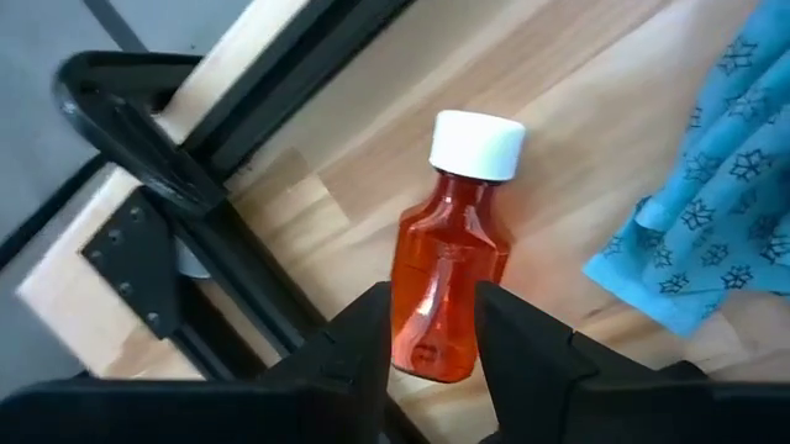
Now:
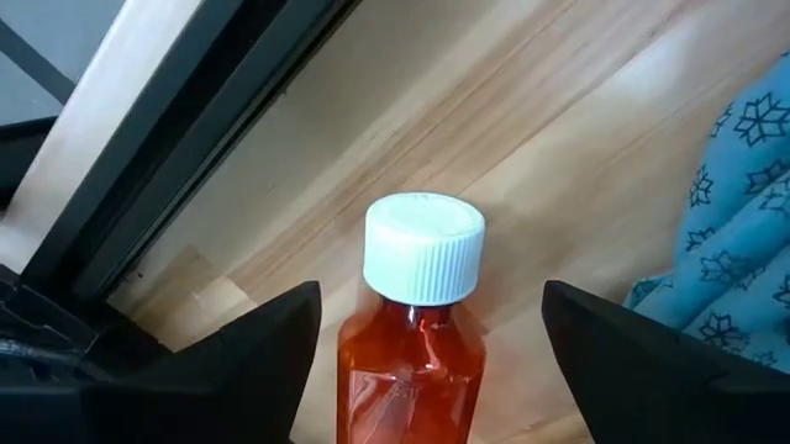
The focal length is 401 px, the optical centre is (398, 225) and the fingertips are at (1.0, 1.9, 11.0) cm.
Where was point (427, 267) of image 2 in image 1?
[480, 147]
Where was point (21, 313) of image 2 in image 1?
[176, 171]
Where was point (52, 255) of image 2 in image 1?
[200, 136]
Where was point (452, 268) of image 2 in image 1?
[498, 150]
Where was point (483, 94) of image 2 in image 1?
[531, 40]
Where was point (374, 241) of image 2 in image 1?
[443, 126]
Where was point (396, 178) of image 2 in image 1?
[462, 98]
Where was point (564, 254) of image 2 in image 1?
[585, 176]
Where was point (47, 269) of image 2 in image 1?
[198, 143]
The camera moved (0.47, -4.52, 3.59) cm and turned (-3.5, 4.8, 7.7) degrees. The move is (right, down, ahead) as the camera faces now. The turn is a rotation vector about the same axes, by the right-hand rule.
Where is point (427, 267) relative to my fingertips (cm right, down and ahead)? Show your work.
In image 1: (480, 147)
Lens distortion: small
With the camera's turn undone = (480, 147) rotated by (3.5, -4.8, -7.7) degrees = (434, 114)
Parallax in y = 114 - 267 = -153 px
Pixels from centre = 114 - 225 = -111 px
Depth = (focal length * move down - pixels from centre * move ahead) / parallax = (401 * (-4.52) - (-111) * 3.59) / (-153) = (-1812.52 - (-398.49)) / (-153) = -1414.03 / (-153) = 9.2 cm
Right of the camera = (x - centre x) * depth / focal length = (427 - 398) * 9.2 / 401 = 0.7 cm
Down from the camera = (y - centre y) * depth / focal length = (267 - 225) * 9.2 / 401 = 1.0 cm
From the fingertips = (right, down, depth) - fingertips = (0.7, 1.0, 9.2) - (1.0, 1.9, 11.0) = (-0.3, -0.9, -1.8) cm
Between the fingers? maybe
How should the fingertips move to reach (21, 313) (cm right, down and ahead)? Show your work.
In image 1: (176, 171)
Lens distortion: small
With the camera's turn undone = (176, 171) rotated by (3.5, -4.8, -7.7) degrees = (120, 177)
Parallax in y = 177 - 313 = -136 px
Pixels from centre = 177 - 225 = -48 px
Depth = (focal length * move down - pixels from centre * move ahead) / parallax = (401 * (-4.52) - (-48) * 3.59) / (-136) = (-1812.52 - (-172.32)) / (-136) = -1640.2 / (-136) = 12.1 cm
Right of the camera = (x - centre x) * depth / focal length = (21 - 398) * 12.1 / 401 = -11.4 cm
Down from the camera = (y - centre y) * depth / focal length = (313 - 225) * 12.1 / 401 = 2.7 cm
From the fingertips = (right, down, depth) - fingertips = (-11.4, 2.7, 12.1) - (1.0, 1.9, 11.0) = (-12.4, 0.8, 1.1) cm
Between the fingers? no
